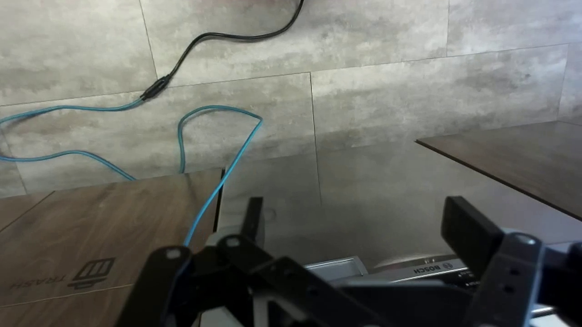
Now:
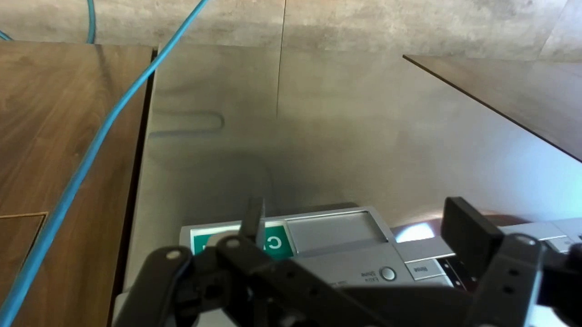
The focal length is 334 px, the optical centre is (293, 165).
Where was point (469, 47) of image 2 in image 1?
[482, 121]
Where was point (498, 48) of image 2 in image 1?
[512, 116]
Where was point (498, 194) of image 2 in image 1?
hidden
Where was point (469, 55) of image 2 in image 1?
[485, 127]
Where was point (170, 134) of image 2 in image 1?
[231, 226]
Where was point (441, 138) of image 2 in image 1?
[429, 204]
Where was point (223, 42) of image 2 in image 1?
[272, 155]
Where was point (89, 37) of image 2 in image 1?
[180, 169]
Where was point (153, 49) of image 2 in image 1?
[222, 169]
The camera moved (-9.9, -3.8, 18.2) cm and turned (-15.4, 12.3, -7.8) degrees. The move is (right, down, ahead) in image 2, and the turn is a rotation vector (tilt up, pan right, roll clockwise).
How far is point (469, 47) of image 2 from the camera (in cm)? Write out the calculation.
Match in image 1: (482, 121)
Lens distortion: small
With the camera's turn undone = (482, 121) rotated by (15.4, -12.3, 7.8) degrees = (414, 54)
Shift in x = 414 - 469 = -55 px
Pixels from centre = 414 - 293 = 121 px
Depth = (focal length · move right - pixels from centre · move ahead) / shift = (334 · (-9.9) - 121 · 18.2) / (-55) = (-3306.6 - 2202.2) / (-55) = -5508.8 / (-55) = 100.2 cm
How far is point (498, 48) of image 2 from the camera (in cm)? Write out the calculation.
Match in image 1: (512, 116)
Lens distortion: small
With the camera's turn undone = (512, 116) rotated by (15.4, -12.3, 7.8) degrees = (441, 55)
Shift in x = 441 - 498 = -57 px
Pixels from centre = 441 - 293 = 148 px
Depth = (focal length · move right - pixels from centre · move ahead) / shift = (334 · (-9.9) - 148 · 18.2) / (-57) = (-3306.6 - 2693.6) / (-57) = -6000.2 / (-57) = 105.3 cm
